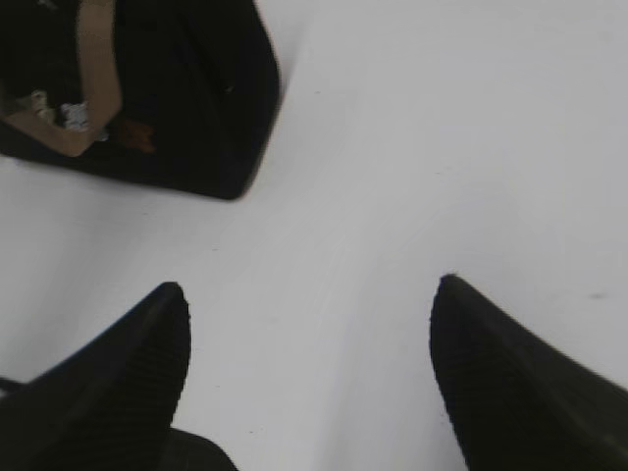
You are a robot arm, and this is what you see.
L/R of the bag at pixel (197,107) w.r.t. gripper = left
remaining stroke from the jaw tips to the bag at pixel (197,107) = 27.2 cm
